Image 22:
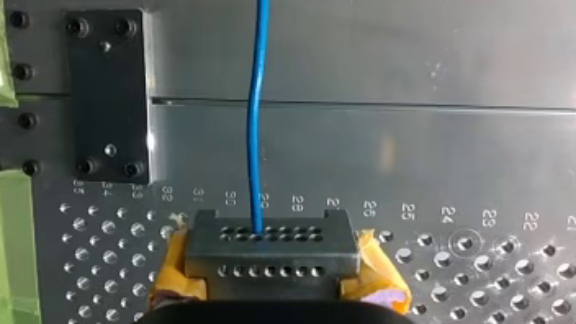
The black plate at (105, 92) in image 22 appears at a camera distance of 0.289 meters.
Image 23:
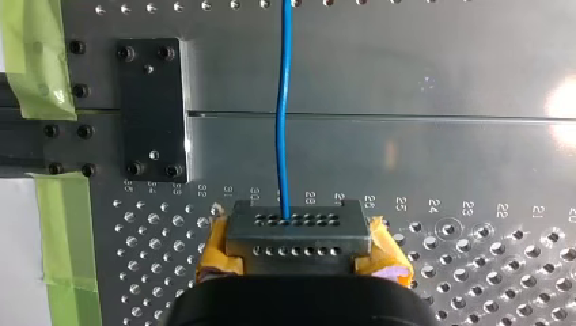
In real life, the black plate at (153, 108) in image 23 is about 0.098 meters long.
